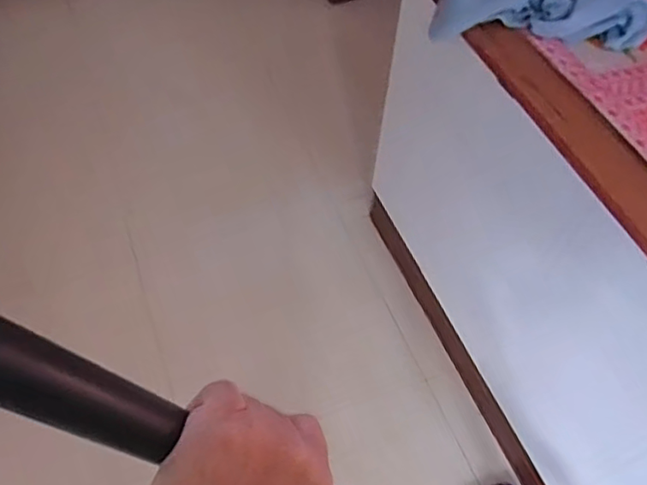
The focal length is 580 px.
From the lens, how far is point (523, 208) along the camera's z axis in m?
0.986

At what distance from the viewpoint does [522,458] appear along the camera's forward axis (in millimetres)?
1317

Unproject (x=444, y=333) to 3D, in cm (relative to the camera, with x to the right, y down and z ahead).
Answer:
(30.9, 24.2, 150.6)

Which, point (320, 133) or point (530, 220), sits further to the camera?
point (320, 133)

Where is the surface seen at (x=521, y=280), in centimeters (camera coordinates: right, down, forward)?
(34.8, 7.2, 104.5)

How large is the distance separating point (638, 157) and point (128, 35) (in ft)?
7.692

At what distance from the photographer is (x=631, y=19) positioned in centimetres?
100.8

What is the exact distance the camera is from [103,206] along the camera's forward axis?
7.506 feet

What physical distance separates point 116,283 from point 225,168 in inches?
25.58

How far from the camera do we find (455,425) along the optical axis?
1405mm

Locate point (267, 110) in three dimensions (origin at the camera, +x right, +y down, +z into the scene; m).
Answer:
(-0.238, -0.523, 2.390)

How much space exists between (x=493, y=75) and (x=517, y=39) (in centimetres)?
7.8

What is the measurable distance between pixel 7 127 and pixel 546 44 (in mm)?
2030

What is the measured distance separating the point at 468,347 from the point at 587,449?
1.303 feet

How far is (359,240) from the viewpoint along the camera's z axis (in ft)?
5.882

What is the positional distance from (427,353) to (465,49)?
0.800m

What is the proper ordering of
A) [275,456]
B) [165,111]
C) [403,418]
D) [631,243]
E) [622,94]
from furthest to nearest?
[165,111] > [403,418] > [622,94] > [631,243] > [275,456]

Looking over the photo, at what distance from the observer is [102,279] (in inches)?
90.54

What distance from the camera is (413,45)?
46.79 inches

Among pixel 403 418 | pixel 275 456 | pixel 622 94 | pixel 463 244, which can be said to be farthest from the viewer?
pixel 403 418

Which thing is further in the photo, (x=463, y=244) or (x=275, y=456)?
(x=463, y=244)

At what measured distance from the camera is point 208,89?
250.1 centimetres

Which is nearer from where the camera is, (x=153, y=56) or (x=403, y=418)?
(x=403, y=418)
